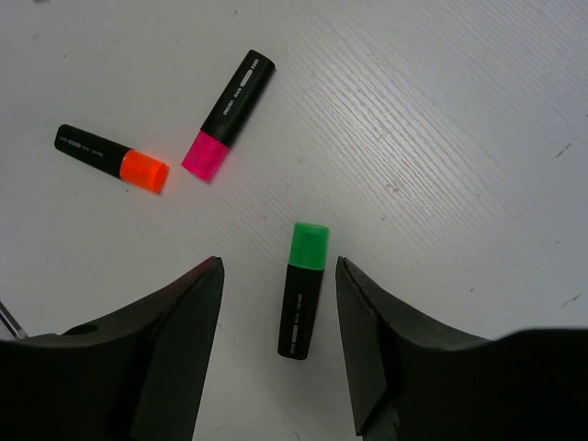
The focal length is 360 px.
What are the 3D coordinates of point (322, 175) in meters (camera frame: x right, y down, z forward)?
(0.022, -0.038, 0.277)

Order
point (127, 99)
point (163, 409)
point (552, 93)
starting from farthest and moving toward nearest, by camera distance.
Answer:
1. point (127, 99)
2. point (552, 93)
3. point (163, 409)

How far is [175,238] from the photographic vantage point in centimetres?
30.3

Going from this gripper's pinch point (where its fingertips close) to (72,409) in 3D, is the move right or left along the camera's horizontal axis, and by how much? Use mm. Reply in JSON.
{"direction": "left", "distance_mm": 28}

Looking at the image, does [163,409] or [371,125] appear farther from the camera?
[371,125]

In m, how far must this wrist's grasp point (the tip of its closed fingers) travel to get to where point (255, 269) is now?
0.145

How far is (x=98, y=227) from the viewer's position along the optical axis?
317 millimetres

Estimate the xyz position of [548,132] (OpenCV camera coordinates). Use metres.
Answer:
(0.175, -0.064, 0.246)

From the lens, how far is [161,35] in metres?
0.296

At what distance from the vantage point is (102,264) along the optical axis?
0.318 metres

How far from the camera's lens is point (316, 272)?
269 mm

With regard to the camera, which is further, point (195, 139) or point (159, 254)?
point (159, 254)

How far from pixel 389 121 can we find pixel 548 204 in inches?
4.93

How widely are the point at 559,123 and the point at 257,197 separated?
221mm

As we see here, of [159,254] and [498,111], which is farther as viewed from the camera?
[159,254]

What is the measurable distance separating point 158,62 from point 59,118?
0.107 m

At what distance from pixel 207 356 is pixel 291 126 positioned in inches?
7.90

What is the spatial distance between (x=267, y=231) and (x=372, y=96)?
12.9 cm

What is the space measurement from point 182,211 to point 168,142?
59mm

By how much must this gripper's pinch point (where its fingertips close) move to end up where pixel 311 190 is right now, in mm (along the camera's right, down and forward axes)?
(20, -44, 130)

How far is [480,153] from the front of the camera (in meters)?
0.255

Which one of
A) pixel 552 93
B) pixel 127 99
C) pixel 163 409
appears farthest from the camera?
pixel 127 99

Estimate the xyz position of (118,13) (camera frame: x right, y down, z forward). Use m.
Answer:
(-0.149, -0.181, 0.303)

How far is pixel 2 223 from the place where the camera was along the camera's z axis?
0.337 m

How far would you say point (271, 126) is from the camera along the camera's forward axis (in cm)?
28.3

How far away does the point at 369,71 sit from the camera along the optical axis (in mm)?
266

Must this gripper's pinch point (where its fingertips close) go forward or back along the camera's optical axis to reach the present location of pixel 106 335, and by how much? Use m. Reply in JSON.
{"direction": "back", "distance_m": 0.080}
